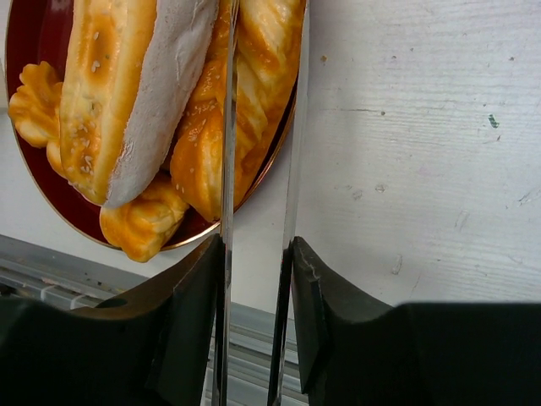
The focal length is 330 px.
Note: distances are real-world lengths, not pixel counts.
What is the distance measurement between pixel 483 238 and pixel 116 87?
22.9 cm

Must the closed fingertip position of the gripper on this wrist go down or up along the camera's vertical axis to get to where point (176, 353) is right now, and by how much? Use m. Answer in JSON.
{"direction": "down", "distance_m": 0.018}

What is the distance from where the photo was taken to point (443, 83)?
198 millimetres

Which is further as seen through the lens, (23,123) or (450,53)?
(23,123)

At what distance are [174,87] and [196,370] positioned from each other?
0.489 feet

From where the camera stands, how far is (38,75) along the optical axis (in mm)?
291

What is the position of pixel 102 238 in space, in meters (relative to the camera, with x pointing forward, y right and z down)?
(0.287, -0.147, 0.027)

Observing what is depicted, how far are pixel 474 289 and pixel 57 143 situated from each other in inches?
13.42

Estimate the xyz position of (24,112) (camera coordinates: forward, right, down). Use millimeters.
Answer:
(302, -228, -89)

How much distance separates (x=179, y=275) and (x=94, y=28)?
15.8 centimetres

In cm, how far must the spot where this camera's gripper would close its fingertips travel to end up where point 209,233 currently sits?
11.4

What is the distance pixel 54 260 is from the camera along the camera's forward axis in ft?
1.22

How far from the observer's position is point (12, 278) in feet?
1.30

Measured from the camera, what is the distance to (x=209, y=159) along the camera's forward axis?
0.20 metres

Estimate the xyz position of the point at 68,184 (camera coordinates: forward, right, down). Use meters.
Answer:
(0.328, -0.202, -0.023)

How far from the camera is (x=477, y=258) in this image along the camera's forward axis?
200 mm

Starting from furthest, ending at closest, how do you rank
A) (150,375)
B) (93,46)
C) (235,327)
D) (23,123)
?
(23,123), (235,327), (93,46), (150,375)

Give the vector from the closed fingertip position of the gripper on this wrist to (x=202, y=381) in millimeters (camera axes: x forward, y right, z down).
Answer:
(-40, -16, 41)

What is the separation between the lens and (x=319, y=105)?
0.23 m

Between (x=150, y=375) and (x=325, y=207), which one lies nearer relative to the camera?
(x=150, y=375)

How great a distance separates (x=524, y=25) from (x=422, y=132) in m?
0.07

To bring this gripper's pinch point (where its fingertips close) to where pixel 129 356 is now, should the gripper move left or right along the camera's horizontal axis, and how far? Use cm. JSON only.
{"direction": "left", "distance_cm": 1.7}

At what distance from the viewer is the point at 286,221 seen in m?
0.24

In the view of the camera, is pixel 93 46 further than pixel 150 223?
No

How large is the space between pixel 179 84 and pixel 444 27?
0.16 meters

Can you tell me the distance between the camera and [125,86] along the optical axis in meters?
0.18

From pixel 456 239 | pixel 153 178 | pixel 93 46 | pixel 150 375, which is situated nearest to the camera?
pixel 150 375
